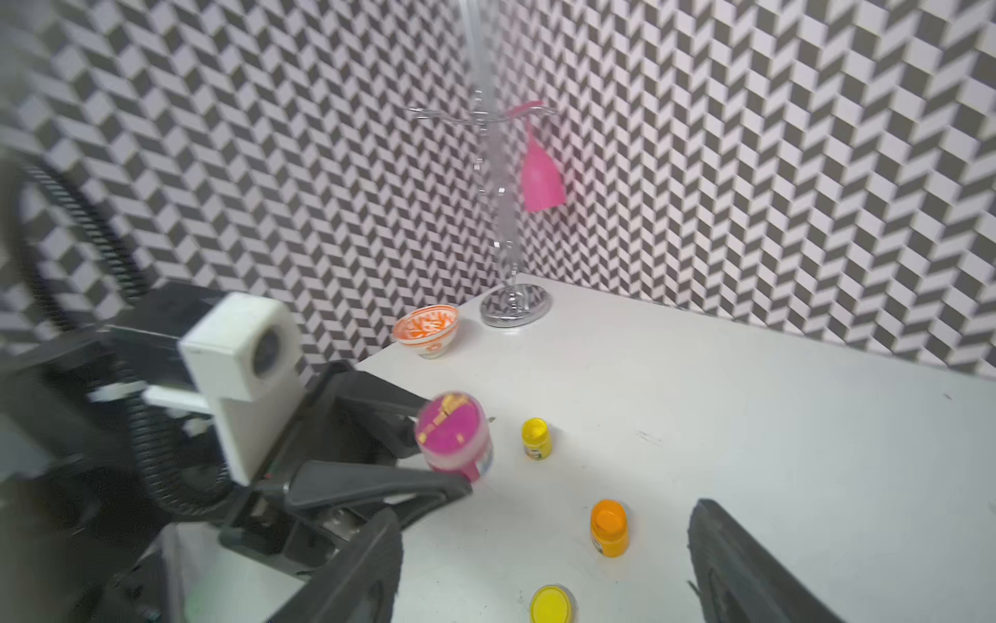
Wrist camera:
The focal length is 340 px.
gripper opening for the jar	3.8 centimeters
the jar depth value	16.2 centimeters
